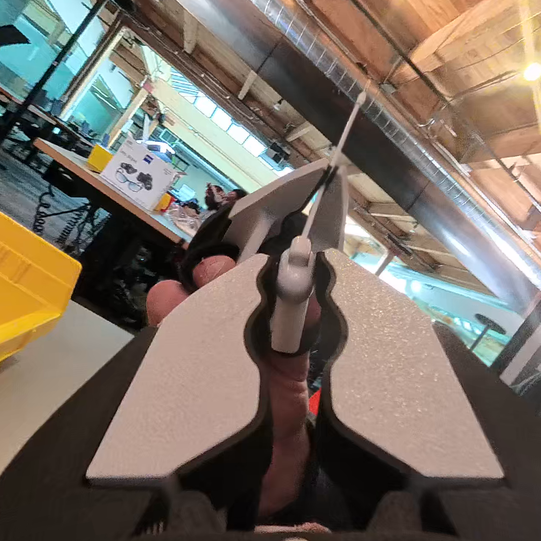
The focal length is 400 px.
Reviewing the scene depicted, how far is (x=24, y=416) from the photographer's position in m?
0.340

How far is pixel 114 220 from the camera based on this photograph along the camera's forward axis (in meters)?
1.672

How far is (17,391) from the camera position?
36.2 centimetres

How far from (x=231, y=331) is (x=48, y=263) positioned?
40.0cm

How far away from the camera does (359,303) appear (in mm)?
99

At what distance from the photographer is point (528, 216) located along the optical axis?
4476 millimetres

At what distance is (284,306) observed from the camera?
0.426ft

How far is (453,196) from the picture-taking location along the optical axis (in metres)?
4.206

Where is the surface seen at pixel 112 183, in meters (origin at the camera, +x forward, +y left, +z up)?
(1.798, 0.672, 0.367)

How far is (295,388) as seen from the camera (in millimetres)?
235

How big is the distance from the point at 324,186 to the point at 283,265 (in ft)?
0.138

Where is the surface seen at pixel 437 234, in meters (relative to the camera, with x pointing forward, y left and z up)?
(4.752, -2.064, 0.427)

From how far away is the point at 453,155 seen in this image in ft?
14.397

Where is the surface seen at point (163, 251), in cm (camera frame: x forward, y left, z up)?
(256.0, 65.6, 10.5)
